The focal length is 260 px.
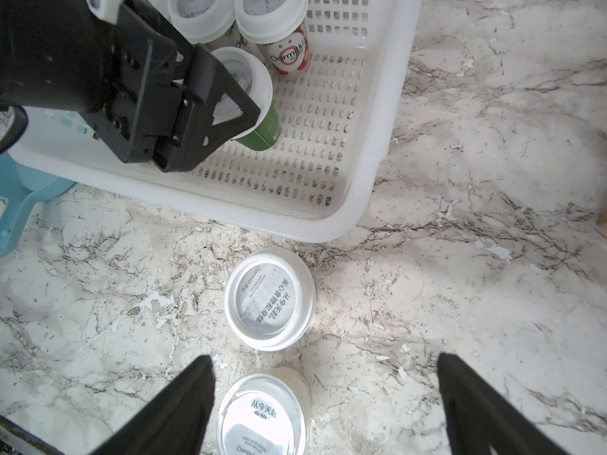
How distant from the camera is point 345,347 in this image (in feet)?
0.822

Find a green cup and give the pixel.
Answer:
(263, 133)

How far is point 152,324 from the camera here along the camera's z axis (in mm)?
308

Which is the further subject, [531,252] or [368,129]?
[531,252]

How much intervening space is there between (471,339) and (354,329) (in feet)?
0.337

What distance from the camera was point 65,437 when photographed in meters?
0.310

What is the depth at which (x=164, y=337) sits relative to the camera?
301 mm

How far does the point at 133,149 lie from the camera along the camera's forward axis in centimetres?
14.8

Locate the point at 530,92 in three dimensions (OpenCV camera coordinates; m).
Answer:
(0.230, -0.128, 0.249)

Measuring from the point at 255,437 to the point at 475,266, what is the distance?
0.228m

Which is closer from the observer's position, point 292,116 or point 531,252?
point 531,252

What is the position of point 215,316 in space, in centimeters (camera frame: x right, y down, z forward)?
(-9.3, 8.9, 29.0)

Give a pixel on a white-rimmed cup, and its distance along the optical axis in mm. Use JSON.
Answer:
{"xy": [269, 300], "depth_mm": 209}

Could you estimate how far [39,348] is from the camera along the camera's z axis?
0.342 meters

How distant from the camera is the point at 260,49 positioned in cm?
27.3

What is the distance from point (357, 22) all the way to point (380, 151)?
0.195m

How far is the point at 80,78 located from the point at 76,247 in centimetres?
31.4

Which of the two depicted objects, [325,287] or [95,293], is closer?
[325,287]

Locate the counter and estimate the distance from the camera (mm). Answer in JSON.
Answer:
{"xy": [511, 275], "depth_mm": 225}

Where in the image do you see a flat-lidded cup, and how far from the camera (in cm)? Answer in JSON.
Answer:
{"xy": [261, 417], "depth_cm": 20.2}

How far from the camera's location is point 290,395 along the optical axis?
0.657 feet
